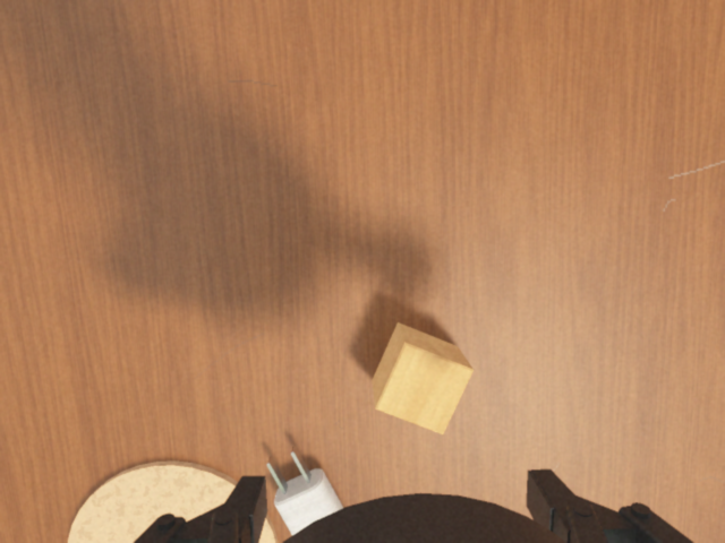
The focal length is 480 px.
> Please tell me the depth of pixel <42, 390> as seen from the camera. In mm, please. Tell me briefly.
About 228mm from the camera.
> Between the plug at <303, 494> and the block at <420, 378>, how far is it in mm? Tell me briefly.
That's roughly 82mm.
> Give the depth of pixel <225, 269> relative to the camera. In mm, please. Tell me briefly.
220mm or so.
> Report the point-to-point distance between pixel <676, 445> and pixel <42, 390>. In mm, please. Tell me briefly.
Roughly 312mm in a straight line.
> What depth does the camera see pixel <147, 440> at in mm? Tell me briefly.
The depth is 234mm.
